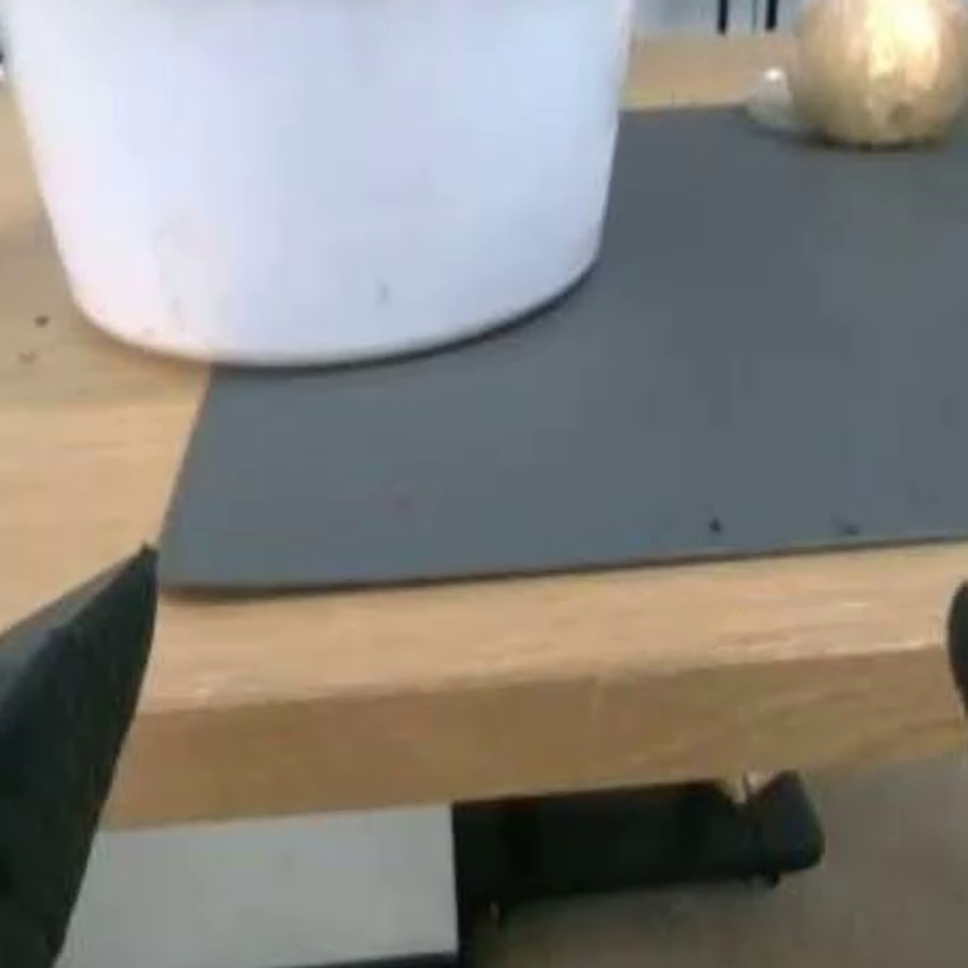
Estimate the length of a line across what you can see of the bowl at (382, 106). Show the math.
True span ≈ 18.4 cm
Opposite edges: (18, 106), (620, 106)
Span in pixels = 620 - 18 = 602 px
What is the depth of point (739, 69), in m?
0.666
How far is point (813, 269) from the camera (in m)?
0.371
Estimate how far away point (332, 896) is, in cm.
114.9
